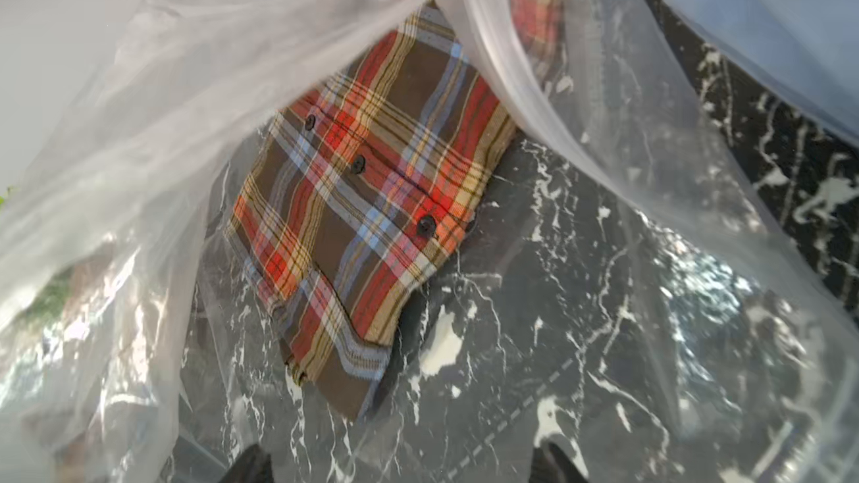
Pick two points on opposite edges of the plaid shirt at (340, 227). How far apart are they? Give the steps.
Real size ≈ 24.3 cm
Edges: (280, 334), (452, 31)
Size in the image = √((452 − 280)² + (334 − 31)²) = 348 px
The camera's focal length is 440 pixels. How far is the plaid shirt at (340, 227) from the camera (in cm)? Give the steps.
Depth = focal length × real size / size in the image = 440 × 24.3 / 348 = 30.7 cm
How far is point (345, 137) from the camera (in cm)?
32.0
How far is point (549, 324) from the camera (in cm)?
23.1
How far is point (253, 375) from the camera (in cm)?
40.6
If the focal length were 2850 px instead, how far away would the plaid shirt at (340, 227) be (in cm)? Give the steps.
Depth = focal length × real size / size in the image = 2850 × 24.3 / 348 = 199.0 cm
